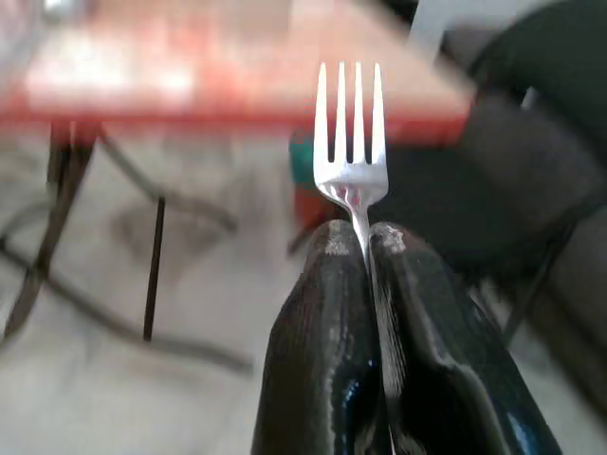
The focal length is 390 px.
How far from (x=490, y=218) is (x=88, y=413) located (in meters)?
0.93

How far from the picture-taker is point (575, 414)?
84.4 cm

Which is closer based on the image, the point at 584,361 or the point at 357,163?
the point at 357,163

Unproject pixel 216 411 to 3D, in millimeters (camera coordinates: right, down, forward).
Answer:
(-182, 400, 802)

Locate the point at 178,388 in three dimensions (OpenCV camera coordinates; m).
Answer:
(-0.269, 0.359, 0.824)

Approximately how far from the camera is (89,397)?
80.1 centimetres

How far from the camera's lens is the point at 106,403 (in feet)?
2.62

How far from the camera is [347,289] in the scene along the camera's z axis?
6.4 centimetres

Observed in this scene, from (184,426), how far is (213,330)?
21.0cm

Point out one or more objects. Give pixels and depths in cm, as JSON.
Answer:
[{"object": "fork", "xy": [351, 175], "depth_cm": 11.4}]

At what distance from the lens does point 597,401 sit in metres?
0.88

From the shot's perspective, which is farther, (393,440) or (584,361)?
(584,361)

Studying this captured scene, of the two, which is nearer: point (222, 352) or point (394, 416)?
point (394, 416)

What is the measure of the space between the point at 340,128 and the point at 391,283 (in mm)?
63

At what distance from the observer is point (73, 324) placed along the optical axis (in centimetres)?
89.6

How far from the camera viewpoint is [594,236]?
82.7 centimetres

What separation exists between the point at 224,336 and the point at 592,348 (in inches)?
33.83

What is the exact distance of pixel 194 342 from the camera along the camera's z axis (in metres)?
0.89
